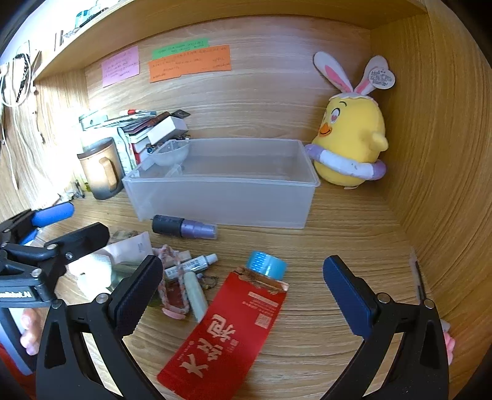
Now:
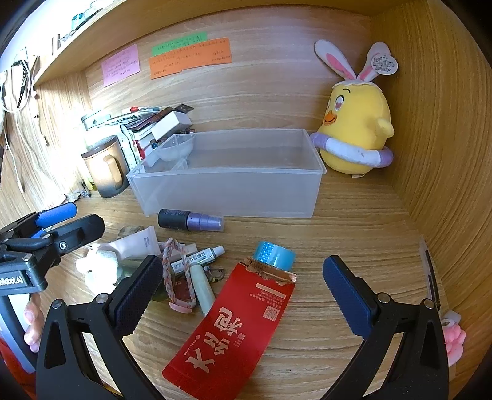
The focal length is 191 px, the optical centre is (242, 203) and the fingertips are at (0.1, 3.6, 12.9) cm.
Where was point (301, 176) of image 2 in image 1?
[294, 188]
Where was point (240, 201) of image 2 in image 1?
[234, 210]
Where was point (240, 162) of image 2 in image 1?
[234, 170]
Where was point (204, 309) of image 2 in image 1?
[197, 315]
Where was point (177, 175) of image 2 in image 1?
[172, 182]
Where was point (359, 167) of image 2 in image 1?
[352, 179]
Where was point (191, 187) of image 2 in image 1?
[186, 195]
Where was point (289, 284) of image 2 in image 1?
[280, 293]
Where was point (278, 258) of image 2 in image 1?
[270, 267]
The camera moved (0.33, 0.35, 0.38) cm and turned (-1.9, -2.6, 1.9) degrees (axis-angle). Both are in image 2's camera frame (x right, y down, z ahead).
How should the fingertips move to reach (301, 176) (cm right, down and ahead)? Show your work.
Same point in image 1: (294, 188)
Lens distortion: small
Without the rotation = (294, 188) rotated by (1.9, 2.6, -1.9) degrees = (303, 179)
Parallax in y = 179 - 176 = 3 px, too small to triangulate
Estimated depth ≈ 20.0 cm
Right of the camera ≈ 6.4 cm
Down from the camera ≈ -3.0 cm
From the fingertips = (right, down, depth) - fingertips = (6.4, -3.0, 20.0) - (0.1, 3.6, 12.9) = (6.3, -6.6, 7.1) cm
If I closed now, would that point be between the fingertips? no
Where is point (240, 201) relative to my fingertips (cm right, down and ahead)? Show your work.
Same point in image 1: (234, 210)
Lens distortion: small
Without the rotation = (234, 210) rotated by (1.9, 2.6, -1.9) degrees = (243, 204)
Parallax in x = 243 - 240 = 3 px, too small to triangulate
Estimated depth ≈ 23.7 cm
Right of the camera = (x - centre x) · depth / focal length = (240 - 242) · 23.7 / 191 = -0.2 cm
Down from the camera = (y - centre y) · depth / focal length = (201 - 203) · 23.7 / 191 = -0.2 cm
From the fingertips = (right, down, depth) - fingertips = (-0.2, -0.2, 23.7) - (0.1, 3.6, 12.9) = (-0.3, -3.8, 10.8) cm
If I closed now, would that point be between the fingertips? no
